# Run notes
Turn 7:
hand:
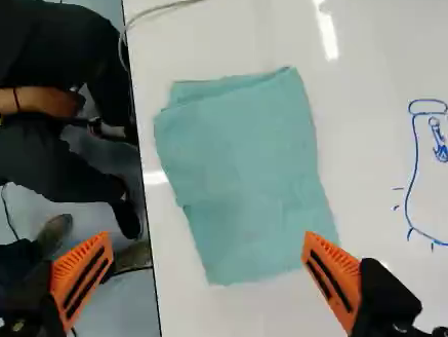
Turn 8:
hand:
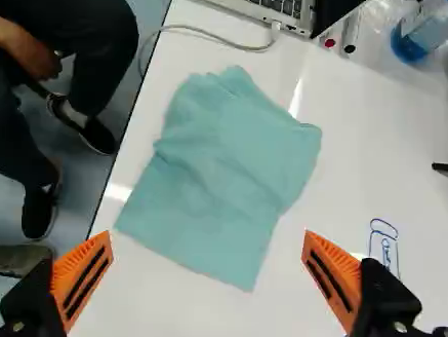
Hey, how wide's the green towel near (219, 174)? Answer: 16.9 cm wide.
